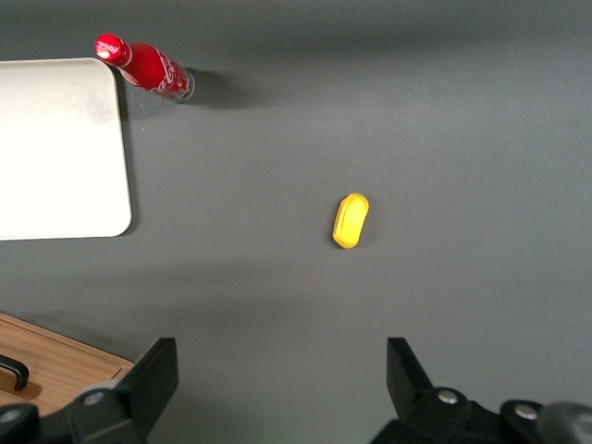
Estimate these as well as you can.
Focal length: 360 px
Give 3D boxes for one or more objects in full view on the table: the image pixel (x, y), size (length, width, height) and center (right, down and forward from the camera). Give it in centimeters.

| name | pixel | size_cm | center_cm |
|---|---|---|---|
| red soda bottle | [141, 64] | [4.9, 4.5, 18.3] | [-16.9, -18.2, 44.3] |
| yellow plastic object | [352, 211] | [8.0, 4.0, 4.6] | [8.0, -0.4, 53.8] |

